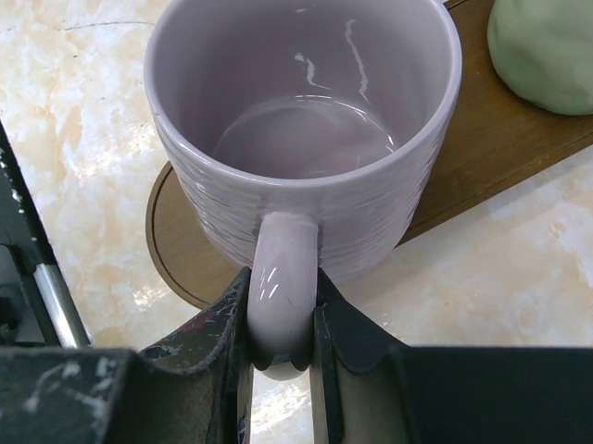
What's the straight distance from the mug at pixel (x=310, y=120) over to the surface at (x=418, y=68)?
2.1 inches or so.
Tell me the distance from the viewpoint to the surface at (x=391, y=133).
Looks like 6.6 inches.
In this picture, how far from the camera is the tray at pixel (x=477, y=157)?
Roughly 7.7 inches from the viewpoint.
